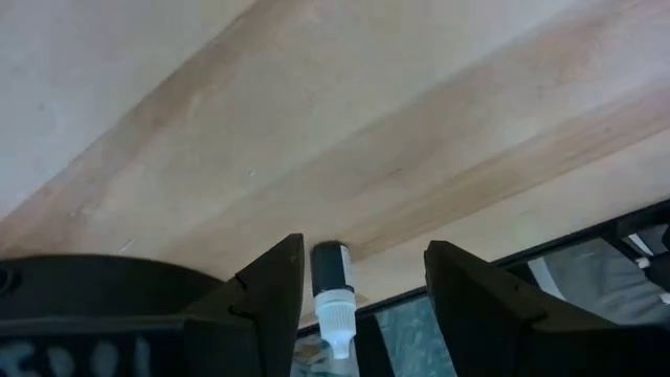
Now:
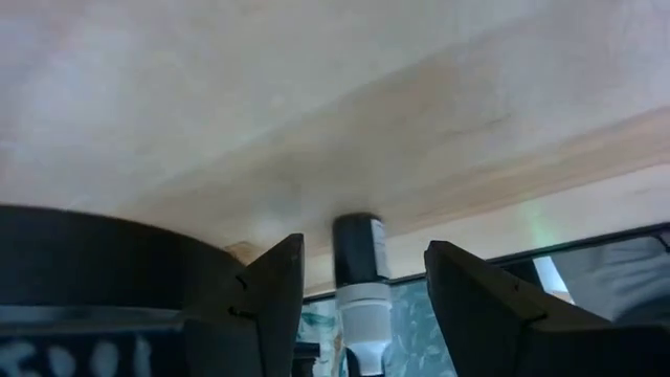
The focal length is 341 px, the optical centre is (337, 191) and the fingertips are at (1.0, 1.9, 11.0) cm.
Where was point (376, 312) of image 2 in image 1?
[345, 309]
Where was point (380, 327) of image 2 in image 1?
[347, 320]
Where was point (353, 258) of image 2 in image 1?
[326, 272]
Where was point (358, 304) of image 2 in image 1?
[331, 304]
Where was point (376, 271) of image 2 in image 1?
[345, 281]
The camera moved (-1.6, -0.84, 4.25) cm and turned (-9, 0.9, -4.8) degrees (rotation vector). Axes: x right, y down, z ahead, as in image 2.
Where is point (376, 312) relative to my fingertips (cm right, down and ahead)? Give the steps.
Same point in image 1: (345, 309)
Lens distortion: small
Without the rotation = (345, 309) rotated by (9, -0.9, 4.8) degrees = (332, 252)
Disparity in y = 252 - 312 = -60 px
Pixels from centre = 252 - 191 = 61 px
Depth = (focal length * move down - pixels from centre * move ahead) / disparity = (341 * (-0.84) - 61 * 4.25) / (-60) = (-286.44 - 259.25) / (-60) = -545.69 / (-60) = 9.1 cm
Right of the camera = (x - centre x) * depth / focal length = (376 - 337) * 9.1 / 341 = 1.0 cm
Down from the camera = (y - centre y) * depth / focal length = (312 - 191) * 9.1 / 341 = 3.2 cm
Offset = (right, down, depth) - fingertips = (1.0, 3.2, 9.1) - (1.0, 1.9, 11.0) = (0.0, 1.3, -1.9) cm
If I closed now, would that point be between the fingertips? yes
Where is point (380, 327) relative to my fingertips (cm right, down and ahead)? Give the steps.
Same point in image 1: (347, 320)
Lens distortion: small
Without the rotation = (347, 320) rotated by (9, -0.9, 4.8) degrees = (333, 262)
Disparity in y = 262 - 327 = -65 px
Pixels from centre = 262 - 191 = 71 px
Depth = (focal length * move down - pixels from centre * move ahead) / disparity = (341 * (-0.84) - 71 * 4.25) / (-65) = (-286.44 - 301.75) / (-65) = -588.19 / (-65) = 9.0 cm
Right of the camera = (x - centre x) * depth / focal length = (380 - 337) * 9.0 / 341 = 1.1 cm
Down from the camera = (y - centre y) * depth / focal length = (327 - 191) * 9.0 / 341 = 3.6 cm
Offset = (right, down, depth) - fingertips = (1.1, 3.6, 9.0) - (1.0, 1.9, 11.0) = (0.1, 1.7, -2.0) cm
If I closed now, would that point be between the fingertips? yes
